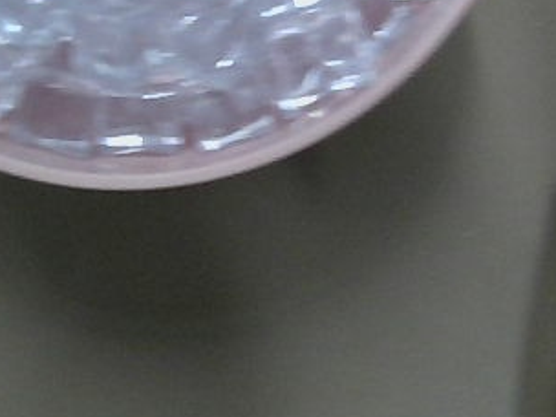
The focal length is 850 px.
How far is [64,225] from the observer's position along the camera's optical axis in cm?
30.6

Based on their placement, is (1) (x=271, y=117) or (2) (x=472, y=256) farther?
(2) (x=472, y=256)

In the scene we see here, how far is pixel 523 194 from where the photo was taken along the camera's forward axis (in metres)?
0.305

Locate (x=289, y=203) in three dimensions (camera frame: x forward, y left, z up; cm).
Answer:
(30.8, -0.4, 0.2)

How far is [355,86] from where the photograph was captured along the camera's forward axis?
0.787 ft

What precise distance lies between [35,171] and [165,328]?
0.103 meters

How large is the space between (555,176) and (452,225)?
40 millimetres

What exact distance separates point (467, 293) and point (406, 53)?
0.109 metres

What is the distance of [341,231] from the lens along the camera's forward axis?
1.004ft

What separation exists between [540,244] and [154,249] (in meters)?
0.138

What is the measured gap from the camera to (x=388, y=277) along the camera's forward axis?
306 mm

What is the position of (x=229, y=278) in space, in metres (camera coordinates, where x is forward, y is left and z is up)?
(0.307, 0.018, -0.025)

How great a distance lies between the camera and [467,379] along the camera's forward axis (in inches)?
12.05

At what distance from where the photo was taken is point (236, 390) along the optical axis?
307mm

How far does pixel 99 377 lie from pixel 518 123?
0.176m

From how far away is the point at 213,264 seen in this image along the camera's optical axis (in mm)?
307

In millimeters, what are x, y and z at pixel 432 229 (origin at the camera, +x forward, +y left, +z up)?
(306, -55, -7)

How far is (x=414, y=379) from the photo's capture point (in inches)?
12.03

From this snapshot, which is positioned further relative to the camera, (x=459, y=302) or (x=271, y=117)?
(x=459, y=302)

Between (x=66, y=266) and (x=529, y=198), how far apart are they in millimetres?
168
